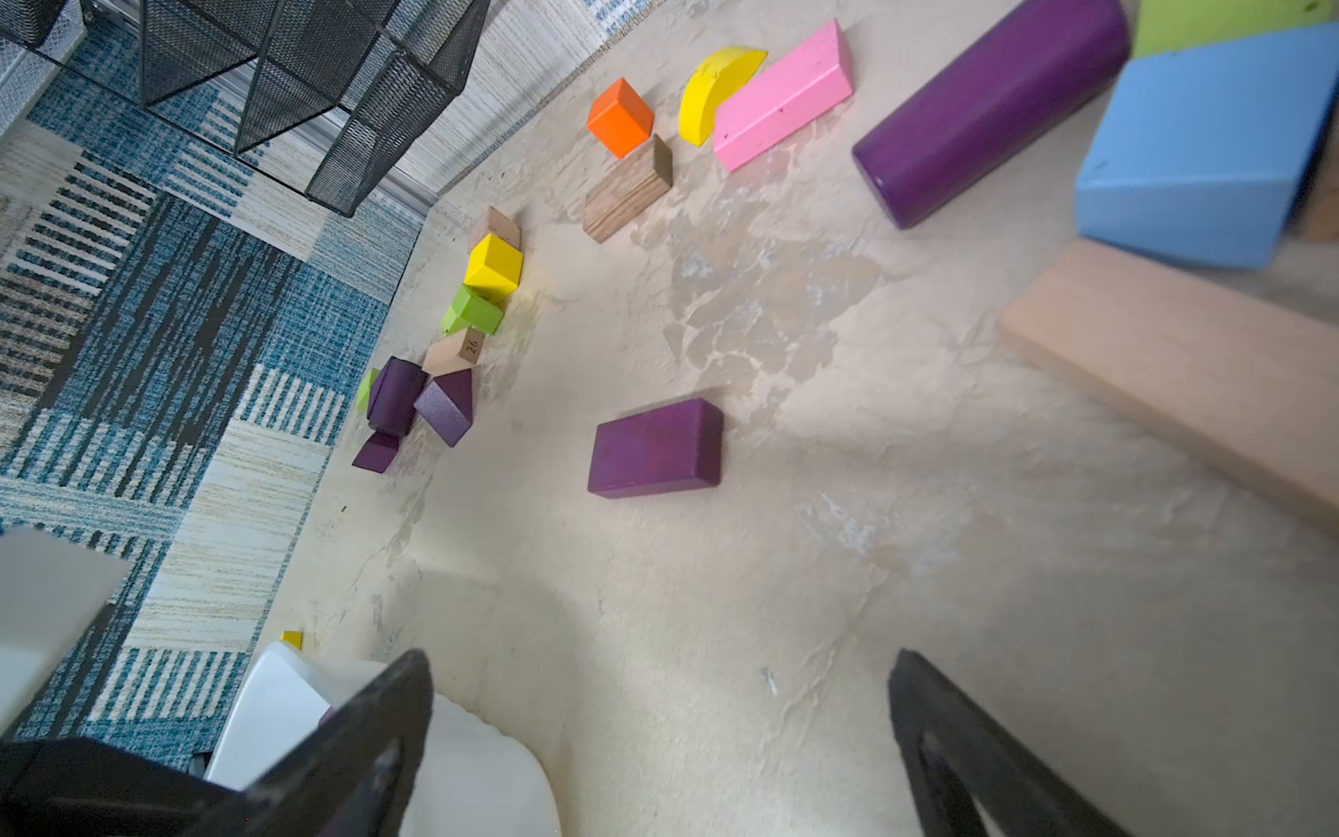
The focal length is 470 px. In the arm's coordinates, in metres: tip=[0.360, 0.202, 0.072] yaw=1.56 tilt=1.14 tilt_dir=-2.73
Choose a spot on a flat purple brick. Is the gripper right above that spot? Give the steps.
Flat purple brick: pixel (655, 447)
Spot straight below the gripper: (801, 691)
Offset right in the image ≈ -0.041 m
Offset up in the image ≈ 0.077 m
Image right, in the arm's axes = (cos(yaw), sin(yaw)) = (cos(1.56), sin(1.56)) = (0.011, 1.000)
Image up, in the arm's axes = (-sin(yaw), cos(yaw)) = (-1.000, 0.011)
Move = offset right · image right + offset up · image up = -0.041 · (0.011, 1.000) + 0.077 · (-1.000, 0.011) = (-0.077, -0.040) m
Goal = tip + move = (0.360, 0.202) + (-0.077, -0.040) = (0.283, 0.162) m
Length of the move = √((-0.077)² + (-0.040)²) = 0.087 m
Lined up (within 0.02 m)? 0.087 ≥ 0.02, so no
